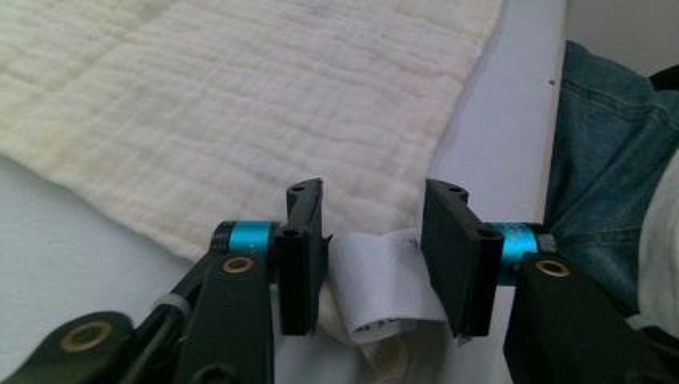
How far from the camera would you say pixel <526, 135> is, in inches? The range from the camera to pixel <526, 135> is 5.6in.
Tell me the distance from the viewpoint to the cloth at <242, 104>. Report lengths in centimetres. The camera is separated from the cloth at <242, 104> by 13.5cm.
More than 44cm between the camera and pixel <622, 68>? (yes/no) no
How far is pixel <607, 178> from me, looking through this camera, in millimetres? In camera coordinates, pixel <607, 178> has a depth of 248mm.
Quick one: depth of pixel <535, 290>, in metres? In this image, the depth of pixel <535, 290> is roughly 0.062m.
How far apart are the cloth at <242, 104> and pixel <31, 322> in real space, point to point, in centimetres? Pixel <31, 322> lies at a distance from the cloth at <242, 104> of about 9.3cm.
